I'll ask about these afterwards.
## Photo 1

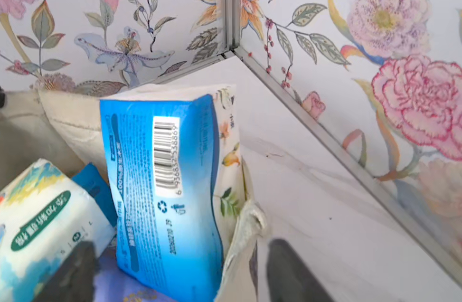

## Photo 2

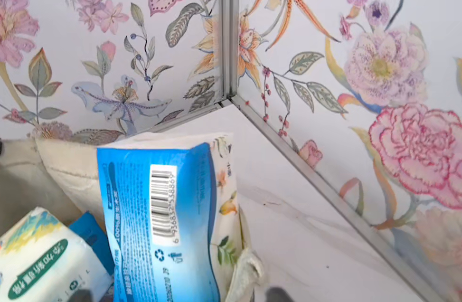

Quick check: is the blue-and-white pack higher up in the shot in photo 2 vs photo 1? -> No
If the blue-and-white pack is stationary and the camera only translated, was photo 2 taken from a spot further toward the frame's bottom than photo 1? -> No
